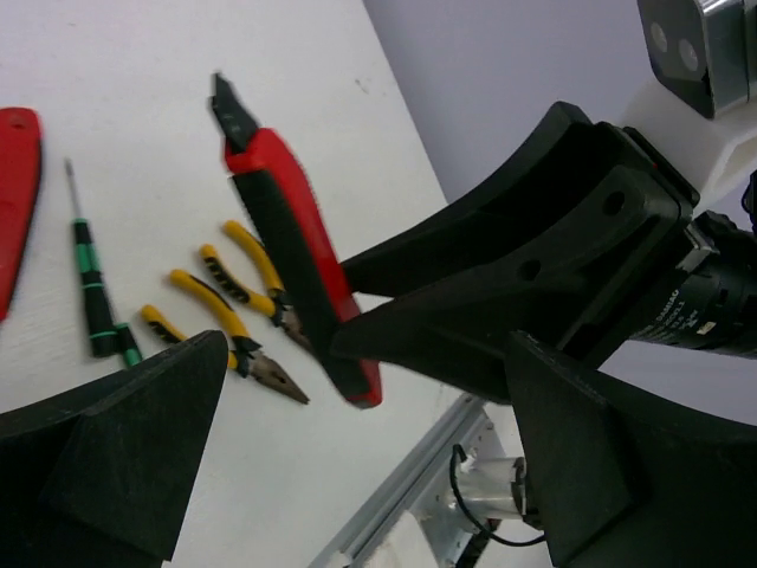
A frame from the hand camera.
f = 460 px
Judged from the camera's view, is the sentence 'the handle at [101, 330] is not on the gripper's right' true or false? true
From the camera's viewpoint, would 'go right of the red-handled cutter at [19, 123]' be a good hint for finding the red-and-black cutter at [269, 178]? yes
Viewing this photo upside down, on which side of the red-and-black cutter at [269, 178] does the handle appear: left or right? right
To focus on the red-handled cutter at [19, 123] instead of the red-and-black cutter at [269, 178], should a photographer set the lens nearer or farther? farther
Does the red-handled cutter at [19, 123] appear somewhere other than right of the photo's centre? yes
